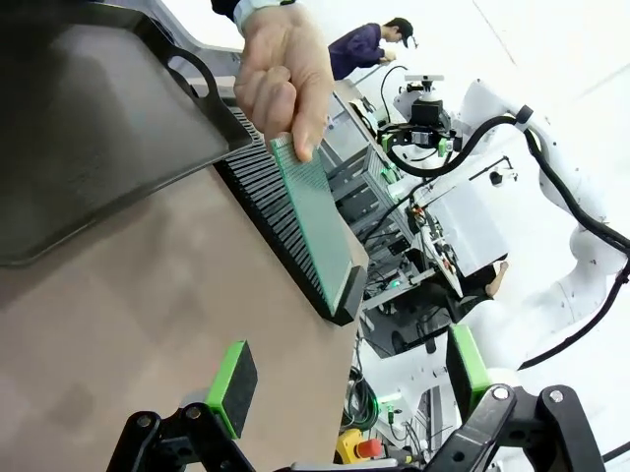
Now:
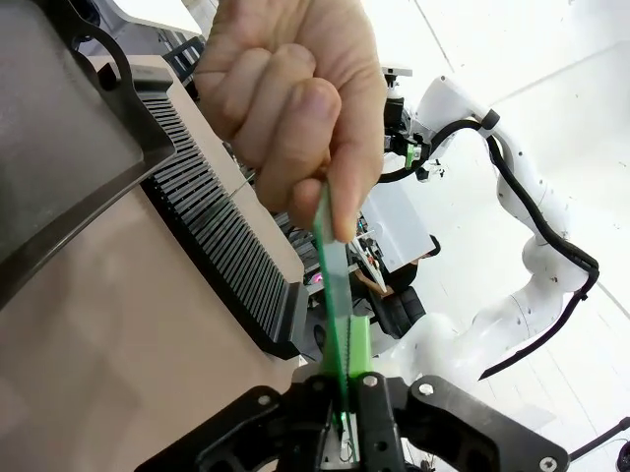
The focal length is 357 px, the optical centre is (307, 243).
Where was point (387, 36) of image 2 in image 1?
[456, 43]
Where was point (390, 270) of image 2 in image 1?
[465, 275]
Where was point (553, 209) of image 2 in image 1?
[590, 196]
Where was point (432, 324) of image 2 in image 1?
[484, 311]
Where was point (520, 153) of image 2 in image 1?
[554, 144]
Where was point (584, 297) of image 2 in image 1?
[625, 281]
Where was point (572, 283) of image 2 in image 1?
[612, 266]
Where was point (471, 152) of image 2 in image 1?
hidden
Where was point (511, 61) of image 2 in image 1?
[578, 61]
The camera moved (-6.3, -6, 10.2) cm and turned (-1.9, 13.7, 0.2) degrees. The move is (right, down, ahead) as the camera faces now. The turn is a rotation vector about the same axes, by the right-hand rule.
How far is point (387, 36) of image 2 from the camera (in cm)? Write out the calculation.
Match in image 1: (456, 43)
Lens distortion: too large to triangulate
Estimated depth ≈ 381.8 cm
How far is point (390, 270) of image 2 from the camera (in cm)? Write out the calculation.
Match in image 1: (465, 275)
Lens distortion: too large to triangulate
Estimated depth ≈ 278.3 cm
